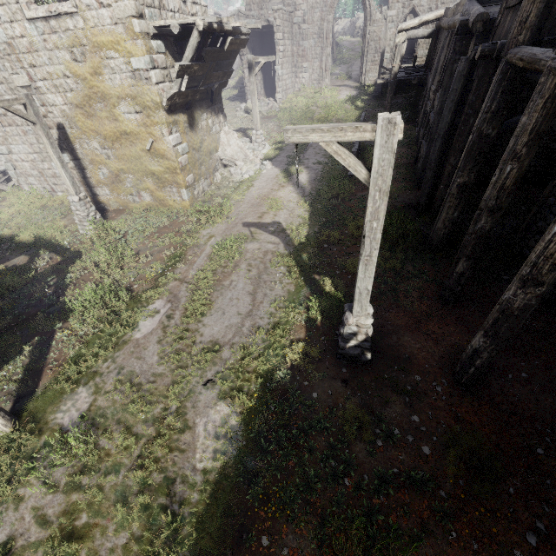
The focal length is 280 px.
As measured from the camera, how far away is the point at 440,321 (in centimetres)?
688

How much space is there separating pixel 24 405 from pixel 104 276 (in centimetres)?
481

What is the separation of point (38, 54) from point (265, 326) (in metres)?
12.9

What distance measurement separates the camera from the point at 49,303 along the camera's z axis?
9.19 meters

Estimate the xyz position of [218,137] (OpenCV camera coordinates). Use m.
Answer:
(-3.19, -7.52, 14.91)

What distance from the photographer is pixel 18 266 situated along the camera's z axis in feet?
35.9

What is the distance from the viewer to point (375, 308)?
7.43 meters

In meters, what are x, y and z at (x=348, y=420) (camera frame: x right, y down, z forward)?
(1.35, 2.71, 5.30)

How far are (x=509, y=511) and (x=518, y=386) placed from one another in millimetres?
2251

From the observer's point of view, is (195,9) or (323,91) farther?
(323,91)

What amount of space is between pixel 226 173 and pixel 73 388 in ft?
41.1

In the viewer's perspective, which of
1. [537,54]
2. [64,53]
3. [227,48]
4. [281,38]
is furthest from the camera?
[281,38]

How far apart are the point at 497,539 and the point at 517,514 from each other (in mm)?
483

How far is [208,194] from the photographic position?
13727 mm

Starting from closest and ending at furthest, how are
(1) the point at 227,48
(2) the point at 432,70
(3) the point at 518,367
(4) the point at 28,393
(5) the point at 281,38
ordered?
(3) the point at 518,367 < (4) the point at 28,393 < (1) the point at 227,48 < (2) the point at 432,70 < (5) the point at 281,38

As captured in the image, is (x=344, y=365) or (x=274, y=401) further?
(x=344, y=365)

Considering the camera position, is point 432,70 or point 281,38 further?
point 281,38

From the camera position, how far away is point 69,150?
40.3 ft

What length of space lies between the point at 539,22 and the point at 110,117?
42.4 feet

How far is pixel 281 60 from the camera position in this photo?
24.4m

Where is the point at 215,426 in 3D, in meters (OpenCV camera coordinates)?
(-1.20, 2.87, 5.36)

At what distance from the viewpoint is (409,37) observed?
21.3m

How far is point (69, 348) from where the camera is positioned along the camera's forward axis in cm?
759
